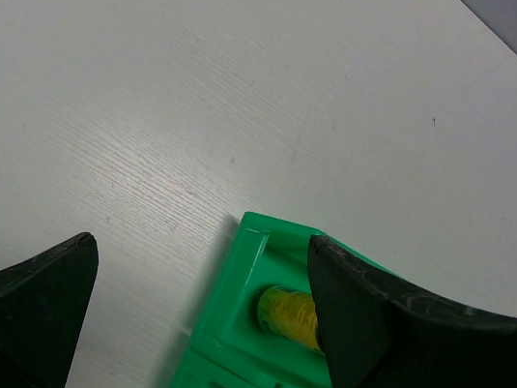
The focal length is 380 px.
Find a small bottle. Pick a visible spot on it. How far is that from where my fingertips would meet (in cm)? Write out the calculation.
Where the fingertips would meet: pixel (200, 242), depth ≈ 14.9 cm
Small bottle: pixel (284, 312), depth ≈ 29.7 cm
Ahead = object depth - fingertip depth = 29.7 - 14.9 = 14.8 cm
Right of the fingertips ≈ 6.1 cm
Down from the fingertips ≈ 7.1 cm
Total distance = sqrt(ahead^2 + right^2 + down^2) = sqrt(14.8^2 + 6.1^2 + 7.1^2) = 17.5 cm
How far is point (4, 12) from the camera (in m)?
0.303
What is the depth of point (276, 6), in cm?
38.5
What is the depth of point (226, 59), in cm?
36.2
